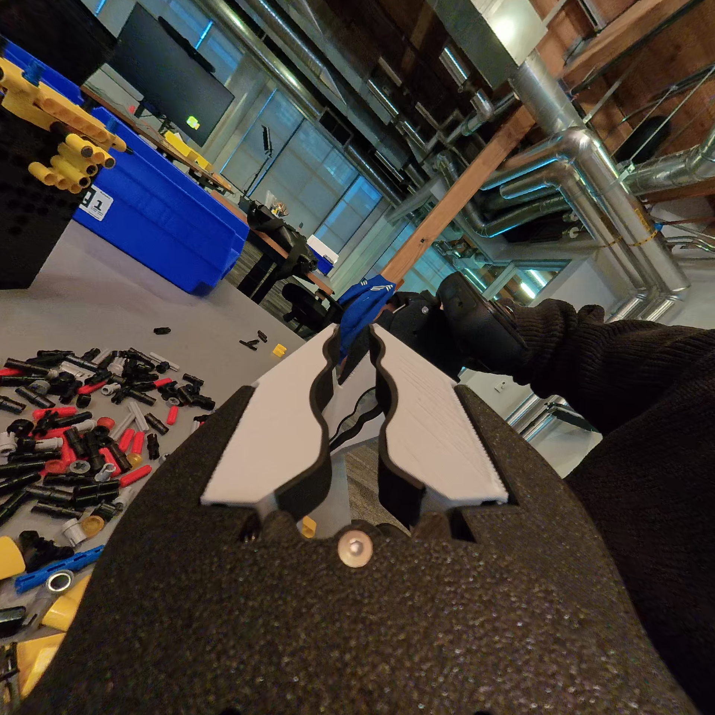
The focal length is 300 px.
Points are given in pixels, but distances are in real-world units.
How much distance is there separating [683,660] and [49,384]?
37.9 cm

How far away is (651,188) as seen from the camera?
2017 mm

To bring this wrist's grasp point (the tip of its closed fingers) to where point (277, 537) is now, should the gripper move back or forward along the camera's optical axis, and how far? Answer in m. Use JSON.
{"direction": "back", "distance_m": 0.096}

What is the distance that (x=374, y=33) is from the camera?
3.458 m

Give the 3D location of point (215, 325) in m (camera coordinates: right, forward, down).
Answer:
(-0.175, 0.371, -0.039)

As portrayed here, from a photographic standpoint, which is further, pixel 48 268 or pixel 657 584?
pixel 48 268

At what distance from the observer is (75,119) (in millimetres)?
158

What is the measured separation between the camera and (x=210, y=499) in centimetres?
6.3

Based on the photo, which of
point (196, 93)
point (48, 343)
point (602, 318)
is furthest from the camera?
point (196, 93)

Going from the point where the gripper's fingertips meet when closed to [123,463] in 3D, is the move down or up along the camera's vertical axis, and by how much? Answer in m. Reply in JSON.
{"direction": "down", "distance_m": 0.068}

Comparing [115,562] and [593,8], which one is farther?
[593,8]

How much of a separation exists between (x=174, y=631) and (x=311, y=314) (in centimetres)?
225.9

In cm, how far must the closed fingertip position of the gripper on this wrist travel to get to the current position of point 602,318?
38.6

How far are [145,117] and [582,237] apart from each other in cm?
635.9

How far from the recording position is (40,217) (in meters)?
0.179

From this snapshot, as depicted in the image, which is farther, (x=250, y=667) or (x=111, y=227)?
(x=111, y=227)

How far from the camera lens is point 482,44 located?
6.638ft

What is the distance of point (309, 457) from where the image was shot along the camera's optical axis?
72 millimetres

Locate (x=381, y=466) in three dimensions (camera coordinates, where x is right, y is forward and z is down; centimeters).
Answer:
(0.6, 7.4, 2.7)

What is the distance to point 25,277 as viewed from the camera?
19.8 cm

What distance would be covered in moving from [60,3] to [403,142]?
13.061ft

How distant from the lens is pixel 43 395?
5.99 inches

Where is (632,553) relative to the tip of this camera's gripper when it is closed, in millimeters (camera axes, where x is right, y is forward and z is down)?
(200, 66, 157)

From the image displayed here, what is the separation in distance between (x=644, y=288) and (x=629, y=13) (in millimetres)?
1884

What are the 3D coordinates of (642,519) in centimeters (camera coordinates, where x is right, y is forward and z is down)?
(21.8, 23.0, 12.4)

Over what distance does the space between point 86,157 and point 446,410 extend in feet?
0.737

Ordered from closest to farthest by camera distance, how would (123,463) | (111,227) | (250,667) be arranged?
(250,667) → (123,463) → (111,227)
